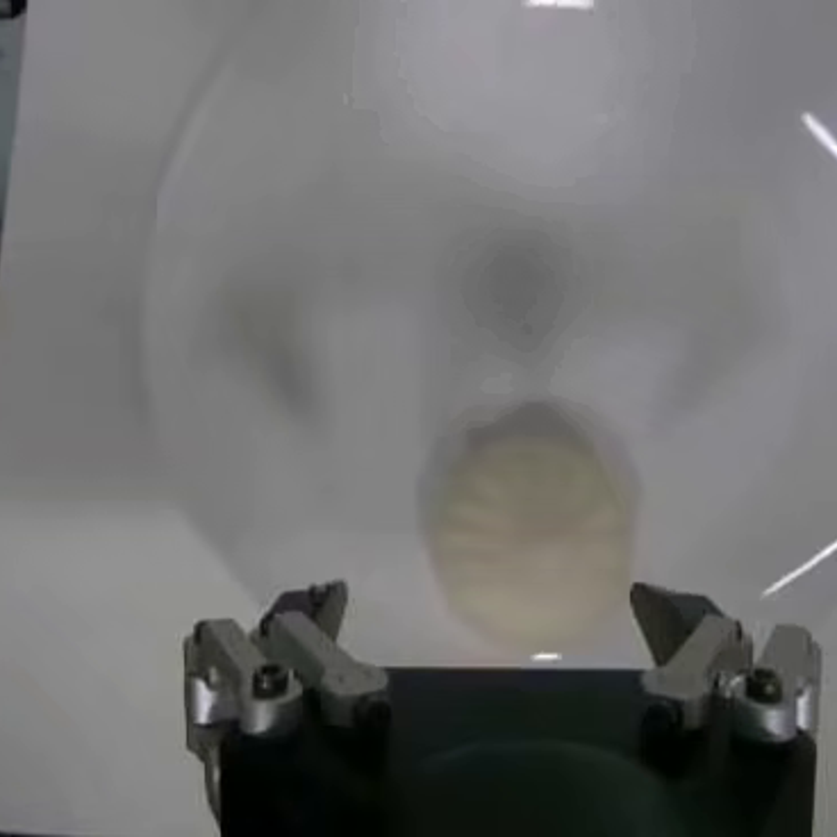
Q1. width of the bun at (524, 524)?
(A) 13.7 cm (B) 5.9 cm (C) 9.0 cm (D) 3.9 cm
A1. C

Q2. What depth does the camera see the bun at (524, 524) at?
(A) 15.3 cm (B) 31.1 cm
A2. B

